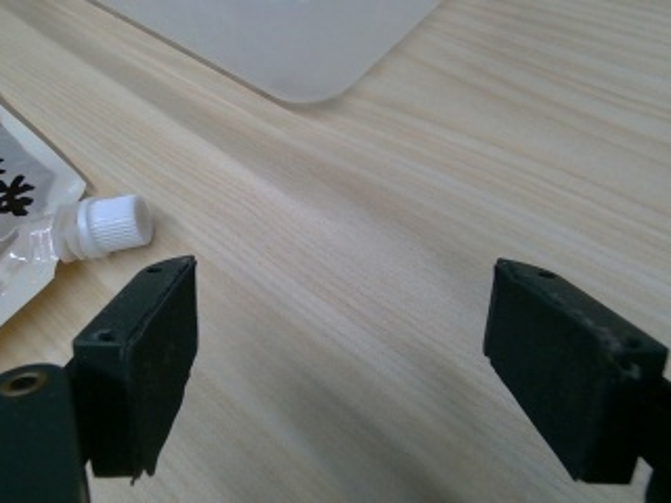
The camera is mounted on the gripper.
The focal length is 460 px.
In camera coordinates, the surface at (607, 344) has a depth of 0.07 meters.
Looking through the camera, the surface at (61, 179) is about 0.16 meters away.
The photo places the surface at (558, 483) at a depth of 0.11 meters.
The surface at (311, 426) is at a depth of 0.12 meters.
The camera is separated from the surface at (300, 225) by 0.15 meters.
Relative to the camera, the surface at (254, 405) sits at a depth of 0.12 meters.
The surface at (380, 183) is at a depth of 0.16 meters.
